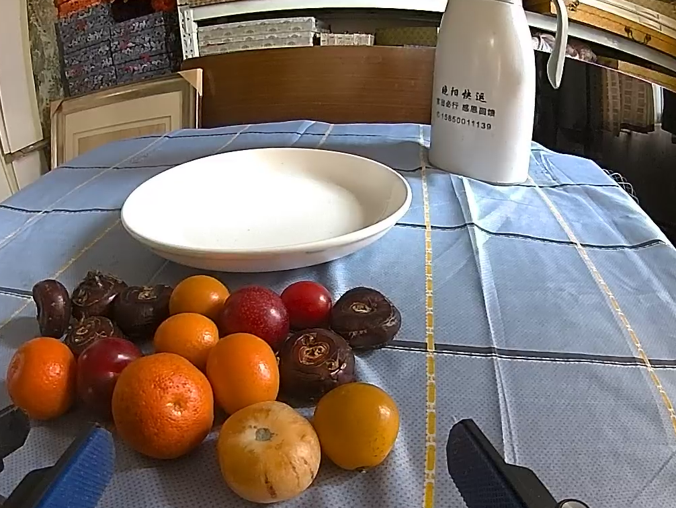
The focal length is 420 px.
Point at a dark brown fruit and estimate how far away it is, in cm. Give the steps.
Pixel: (364, 315)
Edge pixels: (341, 296), (388, 341)
Span in the image = sqrt((388 - 341)^2 + (341 - 296)^2) = 65 px
Actual span: about 3.8 cm
Distance = focal length * actual span / span in the image = 420 * 3.8 / 65 = 24.6 cm
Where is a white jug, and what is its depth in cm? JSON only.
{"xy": [483, 64], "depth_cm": 38.1}
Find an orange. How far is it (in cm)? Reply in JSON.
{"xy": [162, 401], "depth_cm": 16.2}
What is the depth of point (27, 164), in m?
1.34
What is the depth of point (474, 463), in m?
0.09
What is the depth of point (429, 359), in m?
0.22
